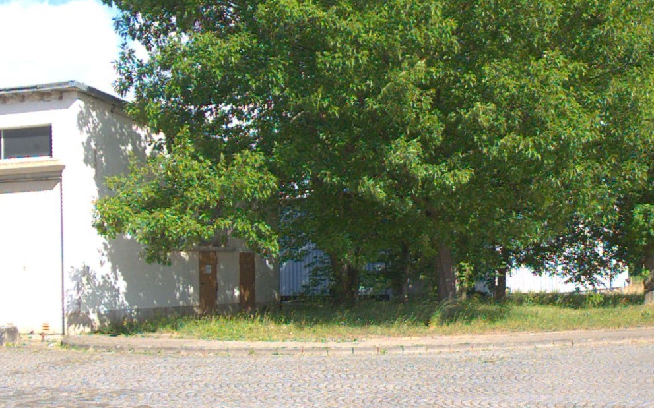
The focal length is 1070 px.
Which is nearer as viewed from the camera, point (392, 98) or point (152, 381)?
point (152, 381)

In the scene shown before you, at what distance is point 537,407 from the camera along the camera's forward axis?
37.7 ft

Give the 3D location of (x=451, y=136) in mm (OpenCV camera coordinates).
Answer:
(2560, -1322, 22003)

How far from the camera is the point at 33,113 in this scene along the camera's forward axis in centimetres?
2598

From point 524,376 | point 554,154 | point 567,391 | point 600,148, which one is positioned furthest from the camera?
point 600,148

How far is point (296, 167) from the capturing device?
906 inches

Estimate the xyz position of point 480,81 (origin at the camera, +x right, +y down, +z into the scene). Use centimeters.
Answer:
(301, -228, 2085)

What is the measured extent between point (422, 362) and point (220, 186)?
6490 millimetres

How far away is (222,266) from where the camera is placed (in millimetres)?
30869

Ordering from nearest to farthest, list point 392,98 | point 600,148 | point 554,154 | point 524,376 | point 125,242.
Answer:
1. point 524,376
2. point 392,98
3. point 554,154
4. point 600,148
5. point 125,242

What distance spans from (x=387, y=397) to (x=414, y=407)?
120cm

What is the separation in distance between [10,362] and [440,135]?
1061 centimetres

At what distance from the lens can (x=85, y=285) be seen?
25.3 metres

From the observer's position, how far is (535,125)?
21.1m

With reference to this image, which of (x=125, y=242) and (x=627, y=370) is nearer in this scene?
(x=627, y=370)

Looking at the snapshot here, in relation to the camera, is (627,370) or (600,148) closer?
(627,370)

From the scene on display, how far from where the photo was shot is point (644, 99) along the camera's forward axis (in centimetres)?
2242

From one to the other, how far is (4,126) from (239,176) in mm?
7364

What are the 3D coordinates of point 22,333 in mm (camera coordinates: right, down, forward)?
(-6650, 2696, 23600)

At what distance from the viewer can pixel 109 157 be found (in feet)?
86.7

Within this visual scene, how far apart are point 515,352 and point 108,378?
7903 mm

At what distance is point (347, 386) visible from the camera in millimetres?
14148

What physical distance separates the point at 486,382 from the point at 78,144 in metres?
14.1
